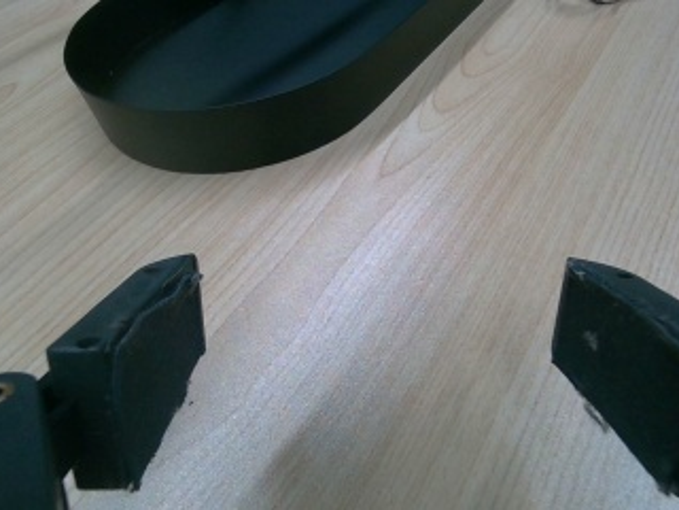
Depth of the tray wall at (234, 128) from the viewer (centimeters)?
17 cm.
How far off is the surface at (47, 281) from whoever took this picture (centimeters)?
16 cm.
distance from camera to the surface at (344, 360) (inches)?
5 in.
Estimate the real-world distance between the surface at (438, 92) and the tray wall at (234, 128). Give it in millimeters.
94 mm.
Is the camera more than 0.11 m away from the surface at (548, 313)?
Yep.
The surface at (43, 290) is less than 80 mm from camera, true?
Nope.
